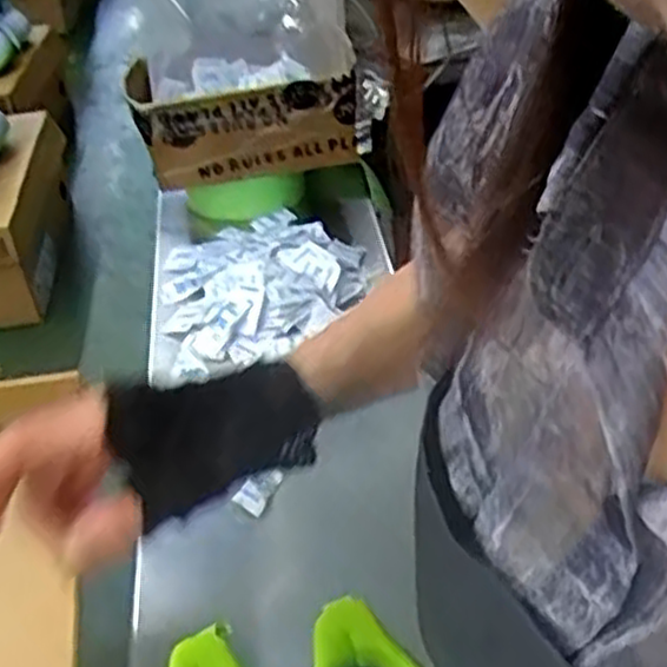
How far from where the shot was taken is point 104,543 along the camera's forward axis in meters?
0.36

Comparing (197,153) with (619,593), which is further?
(197,153)

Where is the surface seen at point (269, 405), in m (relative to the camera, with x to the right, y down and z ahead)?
(-0.029, 0.032, 0.401)

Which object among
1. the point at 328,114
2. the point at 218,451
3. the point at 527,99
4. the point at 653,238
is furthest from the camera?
the point at 328,114

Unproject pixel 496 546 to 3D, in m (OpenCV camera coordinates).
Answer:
(0.046, 0.060, 0.255)

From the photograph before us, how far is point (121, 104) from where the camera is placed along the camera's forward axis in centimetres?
146.7

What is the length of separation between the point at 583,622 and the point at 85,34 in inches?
63.51

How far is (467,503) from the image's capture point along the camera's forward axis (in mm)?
269

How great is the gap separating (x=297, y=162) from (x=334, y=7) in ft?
0.58

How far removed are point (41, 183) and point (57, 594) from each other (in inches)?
18.48

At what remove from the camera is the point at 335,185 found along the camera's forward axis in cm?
105.1

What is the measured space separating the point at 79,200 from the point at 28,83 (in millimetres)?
202

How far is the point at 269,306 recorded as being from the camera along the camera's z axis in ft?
2.64

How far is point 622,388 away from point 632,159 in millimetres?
51

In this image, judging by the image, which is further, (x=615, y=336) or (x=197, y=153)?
(x=197, y=153)

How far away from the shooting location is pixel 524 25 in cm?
29.4

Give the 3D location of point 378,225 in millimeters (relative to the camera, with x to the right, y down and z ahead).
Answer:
(51, -121, 981)

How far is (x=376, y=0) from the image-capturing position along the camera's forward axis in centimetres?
136.3

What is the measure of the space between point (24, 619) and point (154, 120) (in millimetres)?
478

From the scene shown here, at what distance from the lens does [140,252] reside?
1.03m

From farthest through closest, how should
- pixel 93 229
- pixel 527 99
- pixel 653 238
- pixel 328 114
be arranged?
pixel 93 229 > pixel 328 114 > pixel 527 99 > pixel 653 238

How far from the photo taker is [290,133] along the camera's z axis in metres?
0.91

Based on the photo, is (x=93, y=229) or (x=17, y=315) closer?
(x=17, y=315)
